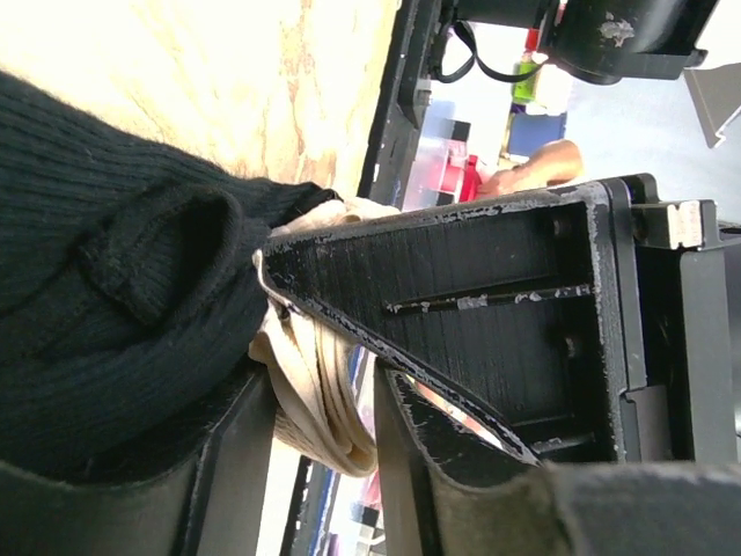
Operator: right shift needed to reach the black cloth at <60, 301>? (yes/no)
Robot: No.
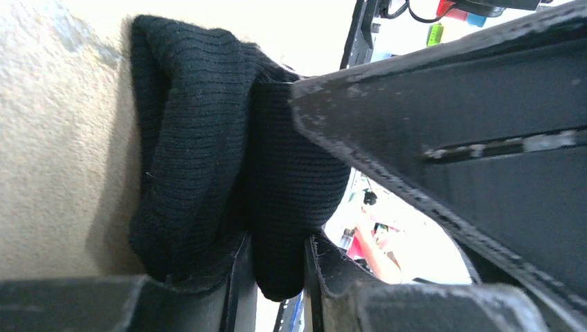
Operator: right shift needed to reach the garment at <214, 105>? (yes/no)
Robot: No.
